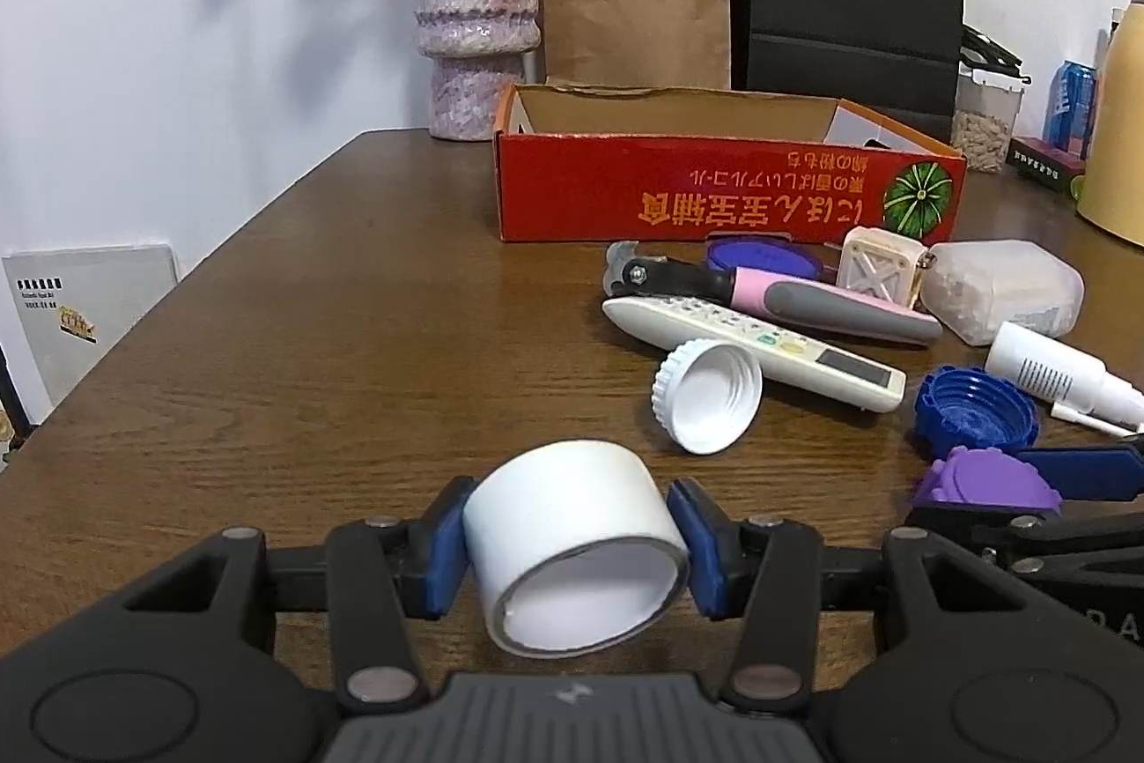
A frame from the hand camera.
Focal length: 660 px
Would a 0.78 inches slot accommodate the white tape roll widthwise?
No.
